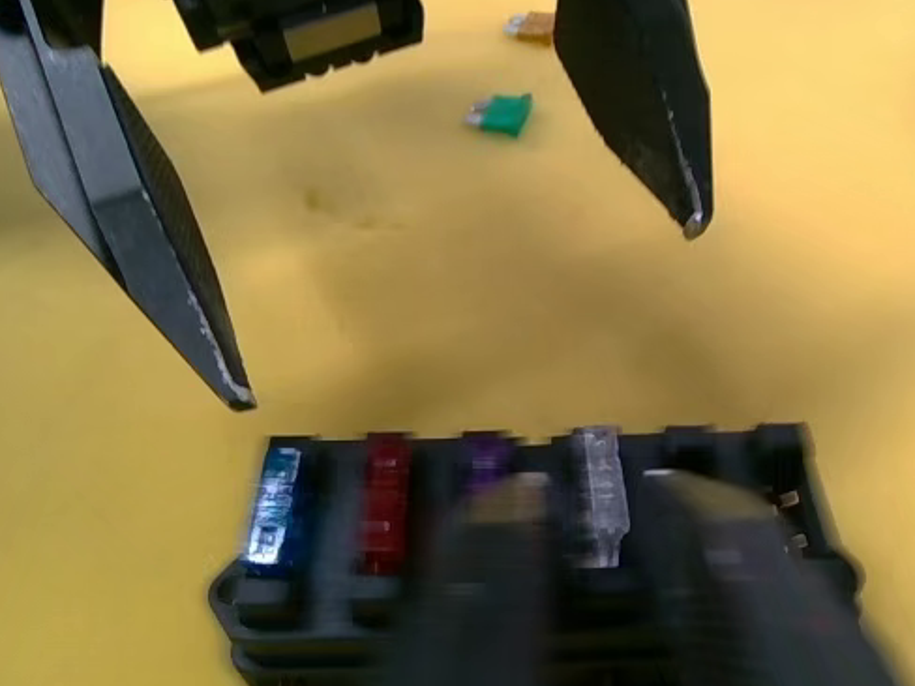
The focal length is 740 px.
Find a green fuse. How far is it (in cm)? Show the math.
Position in the image: (499, 111)
Opposite edges: (467, 116), (529, 116)
Apparent span = 529 - 467 = 62 px
Real span ~ 1.7 cm
Distance = focal length * real span / apparent span = 740 * 1.7 / 62 = 20.3 cm
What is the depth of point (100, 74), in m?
0.10
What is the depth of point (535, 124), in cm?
20.5
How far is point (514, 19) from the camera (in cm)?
23.8
